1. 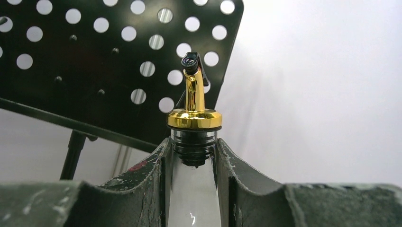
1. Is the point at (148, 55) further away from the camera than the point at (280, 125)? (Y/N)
N
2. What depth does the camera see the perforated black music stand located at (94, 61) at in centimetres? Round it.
The camera depth at the perforated black music stand located at (94, 61) is 30 cm.
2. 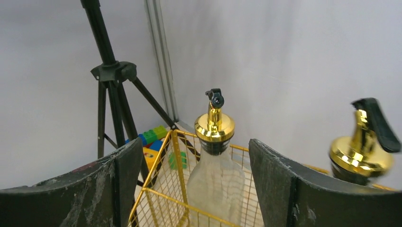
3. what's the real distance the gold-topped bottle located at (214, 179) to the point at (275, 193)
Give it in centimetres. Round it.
From the gold-topped bottle located at (214, 179) to the point at (275, 193) it is 11 cm.
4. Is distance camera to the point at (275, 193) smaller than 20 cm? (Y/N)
Y
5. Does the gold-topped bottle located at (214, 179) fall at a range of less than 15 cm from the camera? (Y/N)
N
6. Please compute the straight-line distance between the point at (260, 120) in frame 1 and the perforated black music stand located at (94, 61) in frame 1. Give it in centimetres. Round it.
The estimated distance from the perforated black music stand located at (94, 61) in frame 1 to the point at (260, 120) in frame 1 is 30 cm.
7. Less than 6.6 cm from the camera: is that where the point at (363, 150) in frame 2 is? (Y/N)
N
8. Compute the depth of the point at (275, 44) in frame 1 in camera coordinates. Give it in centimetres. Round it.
Measured from the camera, the point at (275, 44) in frame 1 is 40 cm away.
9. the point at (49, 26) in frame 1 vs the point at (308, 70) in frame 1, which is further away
Of the point at (49, 26) in frame 1 and the point at (308, 70) in frame 1, the one sitting further away is the point at (308, 70) in frame 1.
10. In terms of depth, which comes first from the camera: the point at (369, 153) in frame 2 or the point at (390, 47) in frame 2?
Of the point at (369, 153) in frame 2 and the point at (390, 47) in frame 2, the one in front from the camera's view is the point at (369, 153) in frame 2.
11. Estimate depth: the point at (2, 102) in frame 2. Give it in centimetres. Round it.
The depth of the point at (2, 102) in frame 2 is 41 cm.
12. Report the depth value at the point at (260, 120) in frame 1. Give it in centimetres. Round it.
Relative to the camera, the point at (260, 120) in frame 1 sits at a depth of 40 cm.
